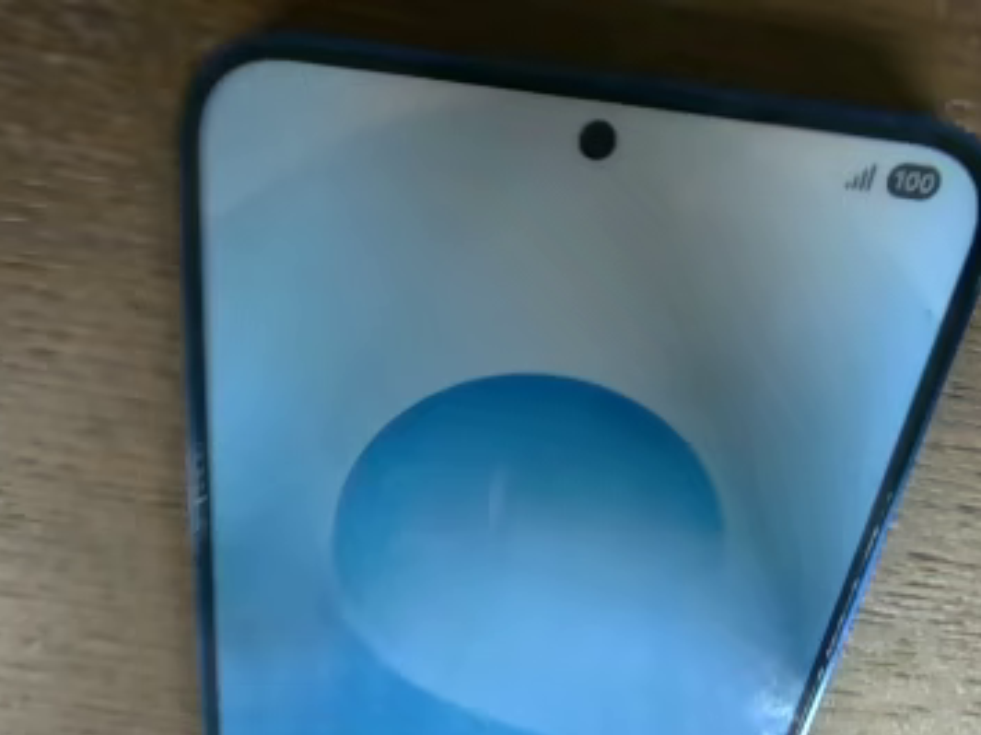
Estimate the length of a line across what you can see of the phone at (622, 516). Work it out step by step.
Physical size ≈ 7.8 cm
Edge pixels: (192, 516), (888, 516)
Size in the image = 888 − 192 = 696 px
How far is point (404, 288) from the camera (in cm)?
8.8
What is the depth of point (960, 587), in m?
0.113
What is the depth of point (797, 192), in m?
0.082
